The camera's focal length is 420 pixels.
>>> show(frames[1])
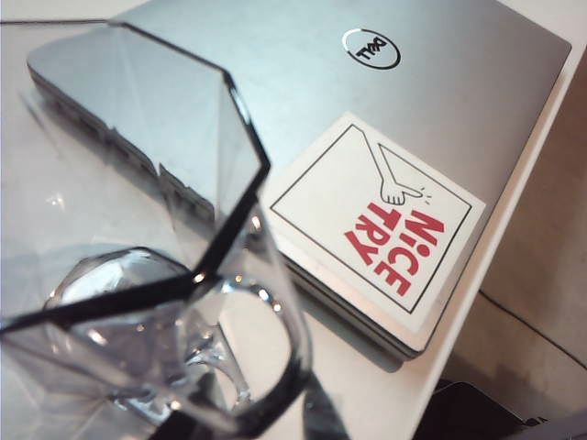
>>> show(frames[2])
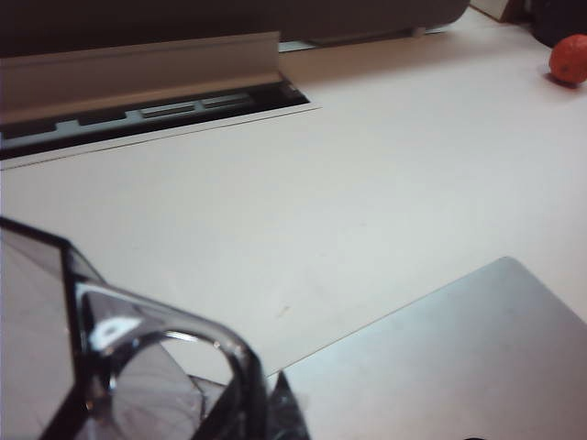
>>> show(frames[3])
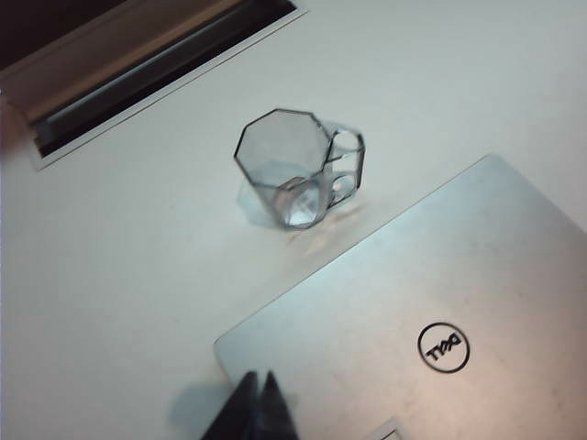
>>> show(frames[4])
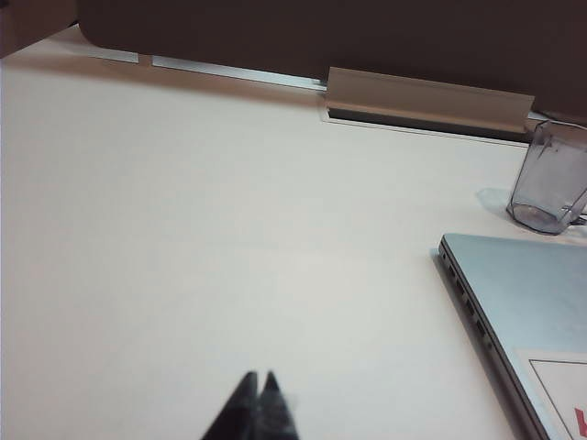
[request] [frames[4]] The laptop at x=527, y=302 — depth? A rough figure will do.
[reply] 0.32 m
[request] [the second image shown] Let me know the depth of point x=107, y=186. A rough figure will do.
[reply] 0.41 m
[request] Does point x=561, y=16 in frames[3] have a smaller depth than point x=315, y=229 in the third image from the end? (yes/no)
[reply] no
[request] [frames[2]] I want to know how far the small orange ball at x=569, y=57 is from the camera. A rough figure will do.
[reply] 0.71 m
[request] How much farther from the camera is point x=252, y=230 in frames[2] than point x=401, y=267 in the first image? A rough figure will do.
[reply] 0.21 m
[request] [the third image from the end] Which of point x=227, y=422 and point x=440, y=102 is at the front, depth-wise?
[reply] point x=227, y=422
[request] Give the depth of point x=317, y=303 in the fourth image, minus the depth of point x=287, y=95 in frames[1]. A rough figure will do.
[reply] 0.09 m
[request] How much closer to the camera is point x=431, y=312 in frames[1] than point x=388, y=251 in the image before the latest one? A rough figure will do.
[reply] 0.20 m
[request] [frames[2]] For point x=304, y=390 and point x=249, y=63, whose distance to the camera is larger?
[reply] point x=249, y=63
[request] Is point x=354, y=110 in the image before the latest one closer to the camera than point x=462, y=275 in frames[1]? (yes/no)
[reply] no
